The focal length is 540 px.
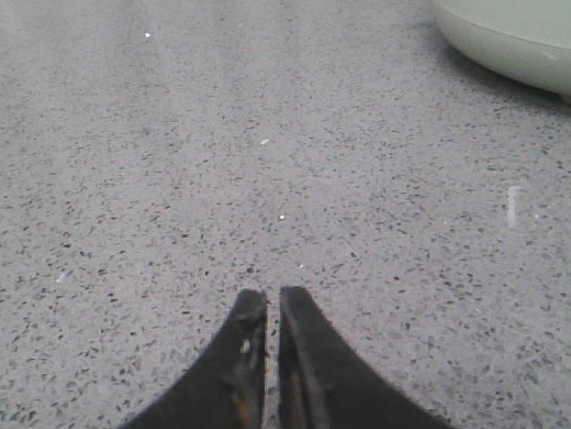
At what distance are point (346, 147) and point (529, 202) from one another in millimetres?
85

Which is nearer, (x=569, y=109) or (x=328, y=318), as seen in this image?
(x=328, y=318)

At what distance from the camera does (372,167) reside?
250mm

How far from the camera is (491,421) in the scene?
0.484ft

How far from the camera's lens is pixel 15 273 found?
203 mm

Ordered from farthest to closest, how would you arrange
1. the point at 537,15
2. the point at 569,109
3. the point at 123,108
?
1. the point at 123,108
2. the point at 569,109
3. the point at 537,15

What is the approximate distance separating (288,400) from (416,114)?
222mm

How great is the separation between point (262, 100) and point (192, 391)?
0.26m

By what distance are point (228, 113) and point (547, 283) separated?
185 millimetres

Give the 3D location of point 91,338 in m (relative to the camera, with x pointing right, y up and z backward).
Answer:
(-0.063, -0.040, -0.176)

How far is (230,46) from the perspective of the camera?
397mm

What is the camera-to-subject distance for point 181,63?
374 mm

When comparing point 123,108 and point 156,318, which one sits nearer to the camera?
point 156,318

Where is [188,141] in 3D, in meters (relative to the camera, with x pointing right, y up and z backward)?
(-0.051, 0.038, -0.279)

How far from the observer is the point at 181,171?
0.26 m

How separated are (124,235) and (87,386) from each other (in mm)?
71

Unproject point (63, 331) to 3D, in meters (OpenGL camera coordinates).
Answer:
(-0.073, -0.039, -0.179)

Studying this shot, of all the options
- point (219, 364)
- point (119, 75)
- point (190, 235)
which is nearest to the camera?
point (219, 364)

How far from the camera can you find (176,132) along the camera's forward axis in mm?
288

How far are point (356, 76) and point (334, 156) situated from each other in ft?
0.33

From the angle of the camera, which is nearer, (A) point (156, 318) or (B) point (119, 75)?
(A) point (156, 318)

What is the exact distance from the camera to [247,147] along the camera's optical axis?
10.66 inches

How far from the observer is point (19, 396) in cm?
16.0
